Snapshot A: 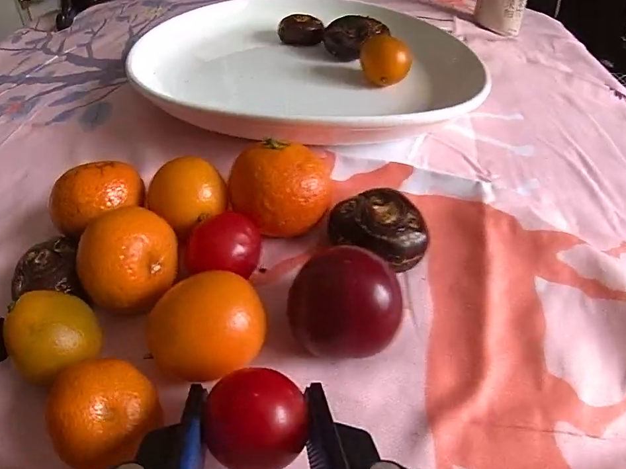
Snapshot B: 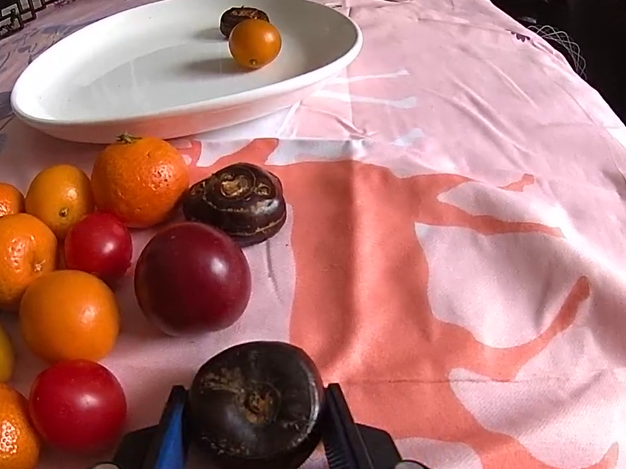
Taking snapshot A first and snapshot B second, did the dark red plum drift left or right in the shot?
left
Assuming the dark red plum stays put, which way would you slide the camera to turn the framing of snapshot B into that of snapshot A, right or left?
left
